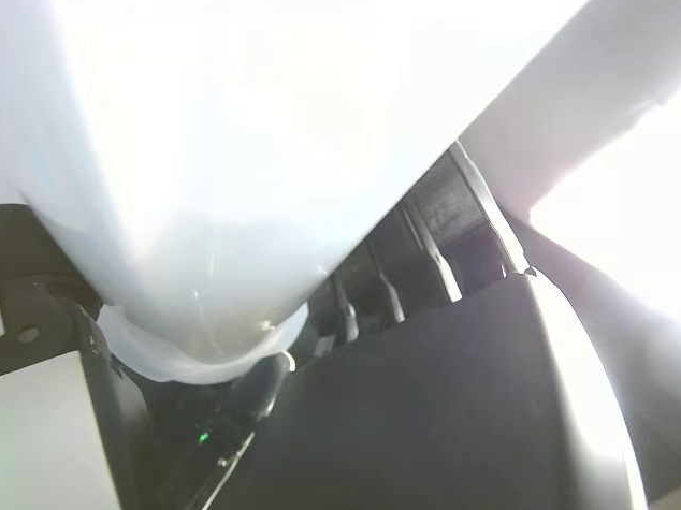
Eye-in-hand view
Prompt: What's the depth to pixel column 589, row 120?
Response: Roughly 38.0cm

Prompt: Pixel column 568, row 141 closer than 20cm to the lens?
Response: No

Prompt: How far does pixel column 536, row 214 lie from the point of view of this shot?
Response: Roughly 43.4cm

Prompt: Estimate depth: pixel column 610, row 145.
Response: Roughly 38.4cm

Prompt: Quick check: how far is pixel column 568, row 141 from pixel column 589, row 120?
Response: Roughly 2.8cm

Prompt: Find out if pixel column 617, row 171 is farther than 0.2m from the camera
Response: Yes

